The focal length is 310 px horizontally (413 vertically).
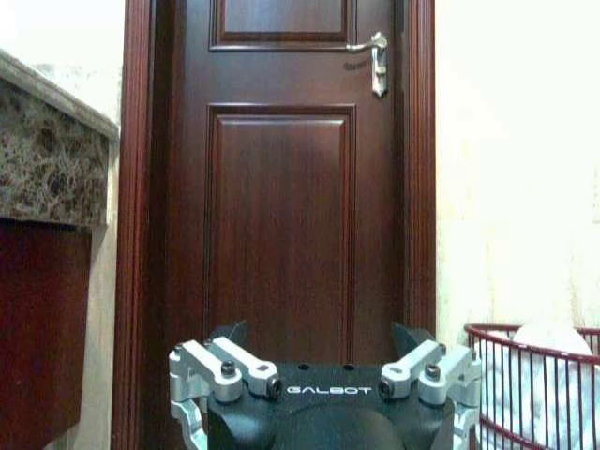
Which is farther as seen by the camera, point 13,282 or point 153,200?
point 153,200

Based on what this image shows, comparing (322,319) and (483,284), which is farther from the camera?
(322,319)

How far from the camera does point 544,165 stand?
2.575 ft

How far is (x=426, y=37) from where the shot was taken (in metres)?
0.79

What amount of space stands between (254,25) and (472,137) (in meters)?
0.67

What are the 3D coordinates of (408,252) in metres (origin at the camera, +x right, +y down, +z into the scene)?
(0.268, 0.050, 0.784)

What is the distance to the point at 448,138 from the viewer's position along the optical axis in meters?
0.80

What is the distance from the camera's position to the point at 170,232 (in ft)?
2.94

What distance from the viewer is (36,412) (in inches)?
25.49

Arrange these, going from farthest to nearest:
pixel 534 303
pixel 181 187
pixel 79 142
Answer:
pixel 181 187, pixel 534 303, pixel 79 142

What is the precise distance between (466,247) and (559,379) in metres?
0.28

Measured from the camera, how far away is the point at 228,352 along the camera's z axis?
14.5 cm

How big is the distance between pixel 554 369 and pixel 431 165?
0.41 m

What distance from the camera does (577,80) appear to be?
795 mm

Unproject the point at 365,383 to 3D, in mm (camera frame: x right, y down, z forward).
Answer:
(25, 49, 127)

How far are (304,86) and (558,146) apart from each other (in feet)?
2.26

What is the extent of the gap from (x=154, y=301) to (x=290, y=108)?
1.855ft

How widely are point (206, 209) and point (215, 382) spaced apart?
2.685 ft

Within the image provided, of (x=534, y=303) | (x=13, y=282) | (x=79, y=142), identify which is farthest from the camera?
(x=534, y=303)

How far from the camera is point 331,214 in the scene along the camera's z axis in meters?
0.90

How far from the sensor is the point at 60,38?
0.83 metres

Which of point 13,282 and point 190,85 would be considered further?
point 190,85

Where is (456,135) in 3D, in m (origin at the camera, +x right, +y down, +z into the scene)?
(0.397, -0.179, 0.795)
